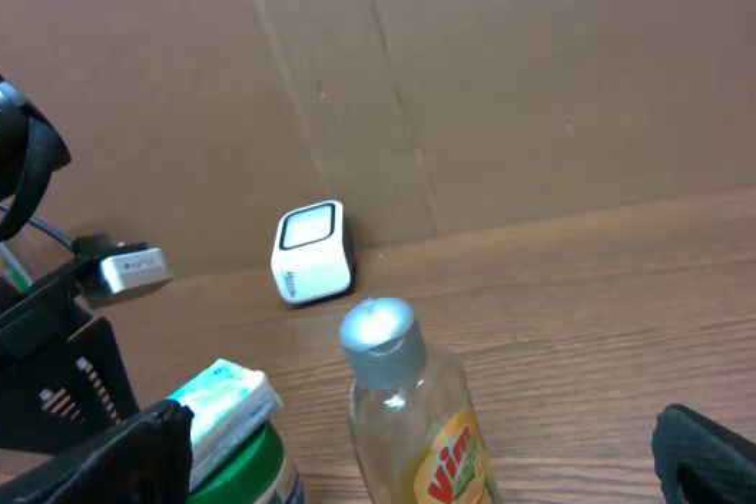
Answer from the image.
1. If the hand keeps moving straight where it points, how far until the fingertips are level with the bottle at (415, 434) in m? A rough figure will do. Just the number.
0.07
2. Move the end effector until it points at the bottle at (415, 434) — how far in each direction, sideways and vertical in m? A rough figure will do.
left 0.01 and down 0.07
